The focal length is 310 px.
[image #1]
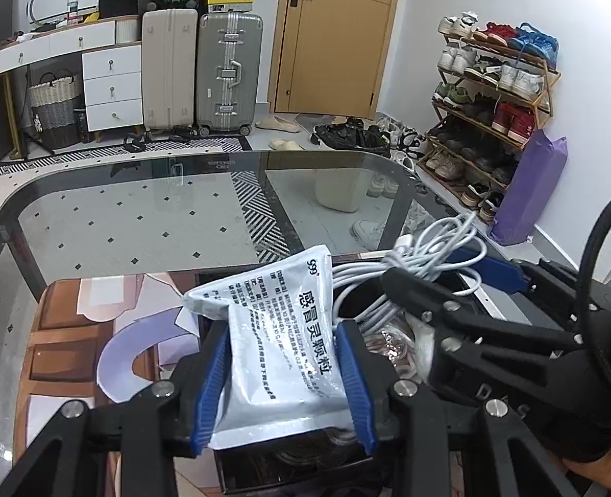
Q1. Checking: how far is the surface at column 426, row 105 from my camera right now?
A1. 1.96 m

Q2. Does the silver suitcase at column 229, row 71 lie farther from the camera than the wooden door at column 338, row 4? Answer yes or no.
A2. no

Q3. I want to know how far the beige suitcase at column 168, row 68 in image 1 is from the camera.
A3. 1.36 m

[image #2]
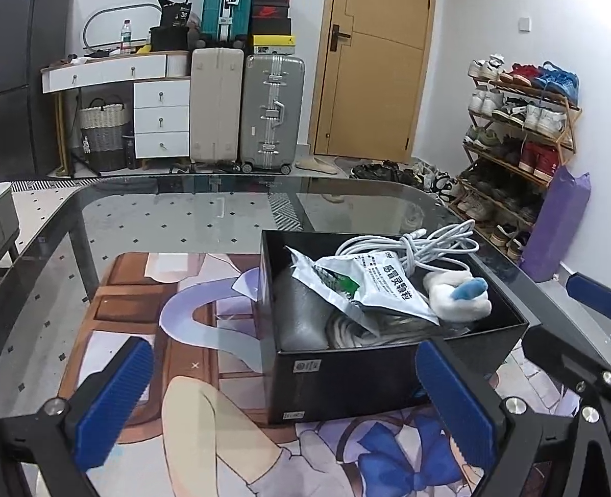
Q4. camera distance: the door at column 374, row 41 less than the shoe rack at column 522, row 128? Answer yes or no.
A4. no

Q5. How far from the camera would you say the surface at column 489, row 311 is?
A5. 0.18 m

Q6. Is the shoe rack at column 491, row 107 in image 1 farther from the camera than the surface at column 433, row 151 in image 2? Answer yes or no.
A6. no

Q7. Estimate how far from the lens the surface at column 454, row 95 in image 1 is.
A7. 1.43 m

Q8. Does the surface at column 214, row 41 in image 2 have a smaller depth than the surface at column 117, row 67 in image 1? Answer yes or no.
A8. no

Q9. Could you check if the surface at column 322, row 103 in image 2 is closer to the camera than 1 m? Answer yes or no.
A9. no

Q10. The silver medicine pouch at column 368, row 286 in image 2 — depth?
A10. 0.18 m

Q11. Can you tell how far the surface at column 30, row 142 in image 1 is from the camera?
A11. 1.40 m

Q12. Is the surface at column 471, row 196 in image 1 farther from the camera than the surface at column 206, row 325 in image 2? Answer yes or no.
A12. yes

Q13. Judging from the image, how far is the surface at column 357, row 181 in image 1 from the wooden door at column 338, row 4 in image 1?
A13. 2.06 m

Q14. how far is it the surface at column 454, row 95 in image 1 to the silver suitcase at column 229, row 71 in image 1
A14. 1.23 m

